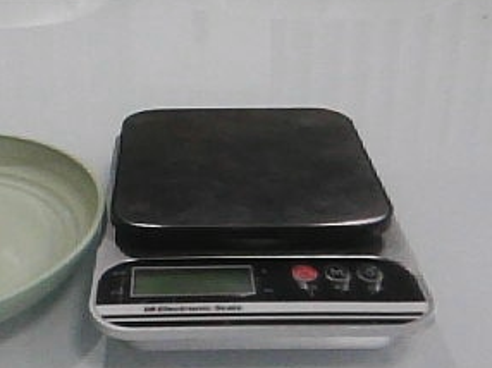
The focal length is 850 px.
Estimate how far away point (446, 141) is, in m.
0.575
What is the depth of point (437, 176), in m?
0.527
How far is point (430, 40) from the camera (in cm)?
78.2
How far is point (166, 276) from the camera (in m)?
0.384
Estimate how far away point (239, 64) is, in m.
0.733
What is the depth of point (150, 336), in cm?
34.3
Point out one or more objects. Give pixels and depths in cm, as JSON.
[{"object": "black electronic kitchen scale", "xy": [239, 227], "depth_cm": 39.7}]
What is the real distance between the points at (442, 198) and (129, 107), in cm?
25.1
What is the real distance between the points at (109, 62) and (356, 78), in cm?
21.3
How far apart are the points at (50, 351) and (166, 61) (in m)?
0.405
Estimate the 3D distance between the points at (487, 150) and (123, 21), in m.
0.415
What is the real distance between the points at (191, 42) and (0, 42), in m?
0.180
